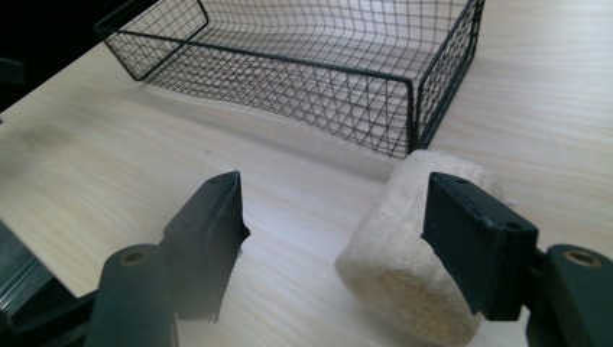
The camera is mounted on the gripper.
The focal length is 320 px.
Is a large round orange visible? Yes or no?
no
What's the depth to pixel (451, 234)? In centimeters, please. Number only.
8.2
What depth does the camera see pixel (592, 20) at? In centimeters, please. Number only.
27.2
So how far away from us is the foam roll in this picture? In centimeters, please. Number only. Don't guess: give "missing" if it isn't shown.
12.5
